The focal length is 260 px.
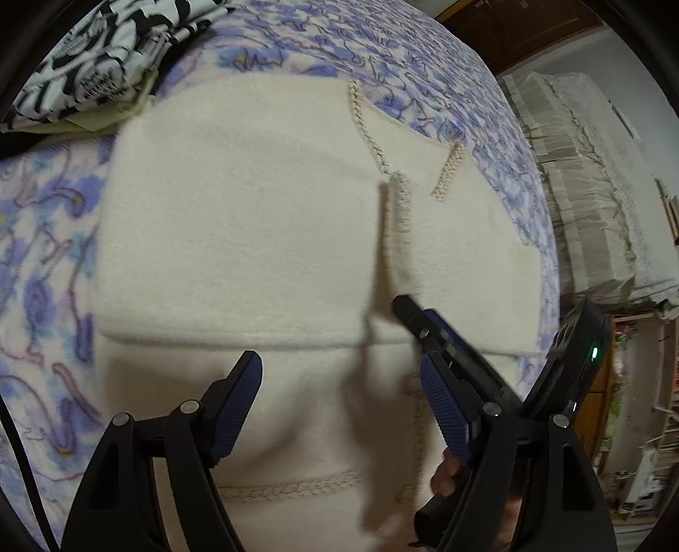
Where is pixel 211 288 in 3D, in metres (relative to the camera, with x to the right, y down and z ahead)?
(-0.091, 0.000, 0.173)

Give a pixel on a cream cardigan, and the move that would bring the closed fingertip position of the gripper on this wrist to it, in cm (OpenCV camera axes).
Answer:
(237, 237), offset (-7.6, -7.3, 5.6)

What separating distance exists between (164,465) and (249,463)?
7.0 cm

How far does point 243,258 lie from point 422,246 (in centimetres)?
17.4

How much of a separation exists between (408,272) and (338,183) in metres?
0.108

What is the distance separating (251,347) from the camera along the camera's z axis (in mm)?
183

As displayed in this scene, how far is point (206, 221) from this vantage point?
0.577 ft

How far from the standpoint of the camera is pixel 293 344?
0.649 feet

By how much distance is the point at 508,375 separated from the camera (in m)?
0.354

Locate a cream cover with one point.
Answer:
(593, 191)

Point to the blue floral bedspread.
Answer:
(42, 263)

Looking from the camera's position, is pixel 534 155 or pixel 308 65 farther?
pixel 534 155

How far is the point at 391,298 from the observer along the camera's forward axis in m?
0.241

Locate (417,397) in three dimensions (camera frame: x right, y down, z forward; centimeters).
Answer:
(8.3, 11.4, 24.8)

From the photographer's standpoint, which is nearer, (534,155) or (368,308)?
(368,308)

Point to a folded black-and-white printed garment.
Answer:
(105, 55)

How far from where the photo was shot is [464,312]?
288mm

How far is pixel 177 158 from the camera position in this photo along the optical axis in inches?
6.55

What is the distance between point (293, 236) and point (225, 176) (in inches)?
3.03

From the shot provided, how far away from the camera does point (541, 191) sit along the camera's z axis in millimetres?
583

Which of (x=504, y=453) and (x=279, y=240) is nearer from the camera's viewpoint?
(x=504, y=453)
